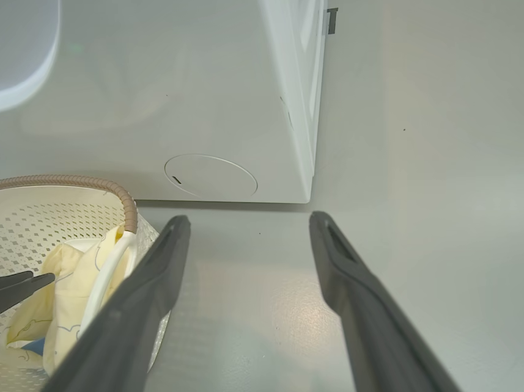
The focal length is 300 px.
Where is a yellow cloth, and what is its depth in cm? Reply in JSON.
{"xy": [64, 307], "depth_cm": 30.3}
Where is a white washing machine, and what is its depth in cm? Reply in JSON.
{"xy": [126, 75], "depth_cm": 21.5}
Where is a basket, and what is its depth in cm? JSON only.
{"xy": [32, 212], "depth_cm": 39.8}
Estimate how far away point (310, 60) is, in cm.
31.6
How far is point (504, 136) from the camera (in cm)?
34.9
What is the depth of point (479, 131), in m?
0.36
